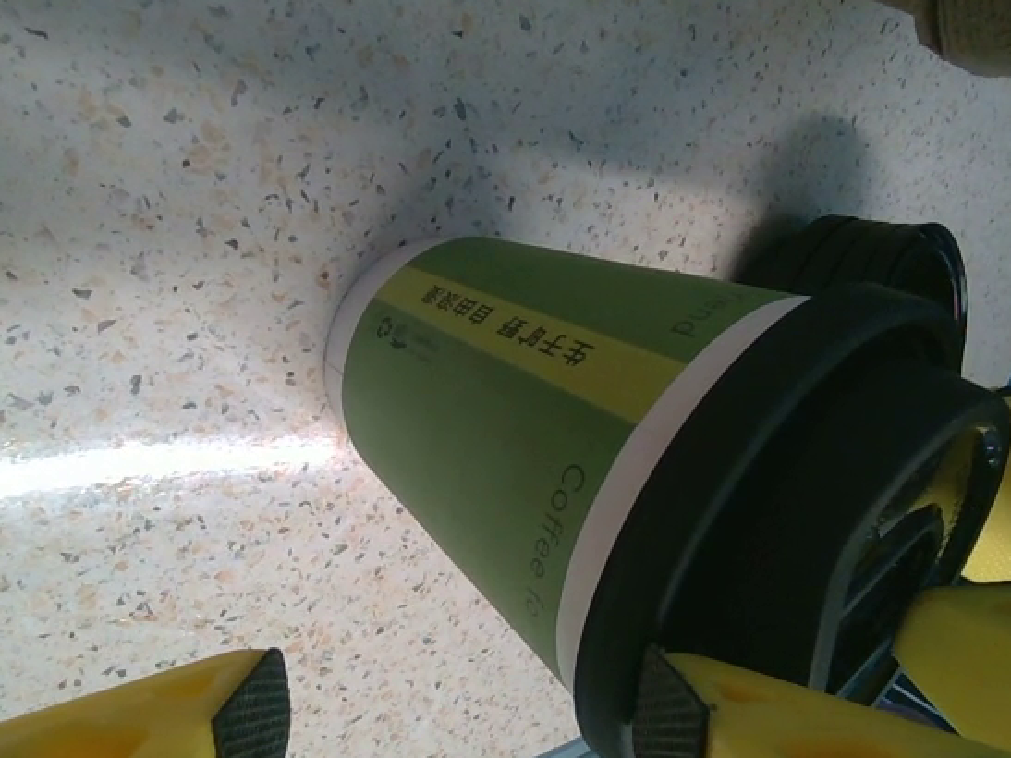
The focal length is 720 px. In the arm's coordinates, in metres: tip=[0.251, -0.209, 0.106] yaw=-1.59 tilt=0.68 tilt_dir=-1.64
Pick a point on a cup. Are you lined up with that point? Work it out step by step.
Cup: at (507, 403)
Spot straight below the gripper: (192, 412)
Gap right in the image ≈ 0.031 m
Gap up in the image ≈ 0.022 m
Image right, in the arm's axes = (cos(yaw), sin(yaw)) = (cos(-1.59), sin(-1.59)) = (-0.019, -1.000)
Image up, in the arm's axes = (-sin(yaw), cos(yaw)) = (1.000, -0.019)
Move = gap right · image right + gap up · image up = 0.031 · (-0.019, -1.000) + 0.022 · (1.000, -0.019) = (0.021, -0.031) m
New position = tip + move = (0.251, -0.209) + (0.021, -0.031) = (0.272, -0.240) m
Length of the move = √(0.021² + (-0.031)²) = 0.037 m
Lined up (within 0.02 m)? 0.037 ≥ 0.02, so no
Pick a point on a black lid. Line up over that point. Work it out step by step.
Black lid: at (782, 514)
Spot straight below the gripper: (192, 412)
Gap right in the image ≈ 0.037 m
Gap up in the image ≈ 0.022 m (measured in the arm's xy plane; from this camera angle, the point appears below the landing spot)
Image right, in the arm's axes = (cos(yaw), sin(yaw)) = (cos(-1.59), sin(-1.59)) = (-0.019, -1.000)
Image up, in the arm's axes = (-sin(yaw), cos(yaw)) = (1.000, -0.019)
Move = gap right · image right + gap up · image up = 0.037 · (-0.019, -1.000) + 0.022 · (1.000, -0.019) = (0.021, -0.037) m
New position = tip + move = (0.251, -0.209) + (0.021, -0.037) = (0.272, -0.246) m
Length of the move = √(0.021² + (-0.037)²) = 0.043 m
Lined up before moving (within 0.02 m)? 0.043 ≥ 0.02, so no
